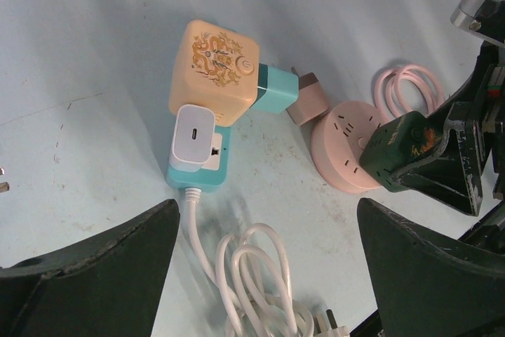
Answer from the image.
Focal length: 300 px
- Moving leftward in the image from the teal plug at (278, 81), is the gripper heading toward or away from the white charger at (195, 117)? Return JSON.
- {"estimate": "toward"}
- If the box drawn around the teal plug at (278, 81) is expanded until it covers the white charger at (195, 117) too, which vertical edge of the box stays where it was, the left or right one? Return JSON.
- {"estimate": "right"}
